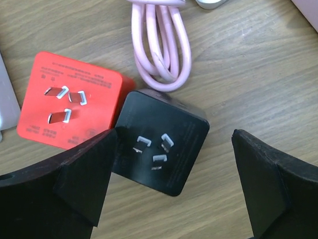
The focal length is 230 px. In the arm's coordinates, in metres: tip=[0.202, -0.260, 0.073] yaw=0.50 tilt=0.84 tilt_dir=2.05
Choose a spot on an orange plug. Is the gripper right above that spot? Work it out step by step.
Orange plug: at (69, 106)
Where the gripper would land: (175, 133)
Offset right in the image ≈ -0.067 m
Offset up in the image ≈ 0.019 m
Image right, in the arm's axes = (cos(yaw), sin(yaw)) = (cos(0.50), sin(0.50)) = (0.878, 0.479)
Image up, in the arm's axes = (-sin(yaw), cos(yaw)) = (-0.479, 0.878)
Move = offset right · image right + offset up · image up = -0.067 · (0.878, 0.479) + 0.019 · (-0.479, 0.878) = (-0.068, -0.015) m
Goal = tip + move = (0.202, -0.260) + (-0.068, -0.015) = (0.134, -0.275) m
Distance to move = √((-0.068)² + (-0.015)²) = 0.070 m
Lined up (within 0.02 m)? 0.070 ≥ 0.02, so no
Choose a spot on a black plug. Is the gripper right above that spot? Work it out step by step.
Black plug: at (161, 150)
Where the gripper would land: (175, 133)
Offset right in the image ≈ -0.008 m
Offset up in the image ≈ -0.009 m
Image right, in the arm's axes = (cos(yaw), sin(yaw)) = (cos(0.50), sin(0.50)) = (0.878, 0.479)
Image up, in the arm's axes = (-sin(yaw), cos(yaw)) = (-0.479, 0.878)
Move = offset right · image right + offset up · image up = -0.008 · (0.878, 0.479) + (-0.009) · (-0.479, 0.878) = (-0.003, -0.012) m
Goal = tip + move = (0.202, -0.260) + (-0.003, -0.012) = (0.199, -0.272) m
Distance to move = √((-0.003)² + (-0.012)²) = 0.012 m
Lined up (within 0.02 m)? 0.012 < 0.02, so yes
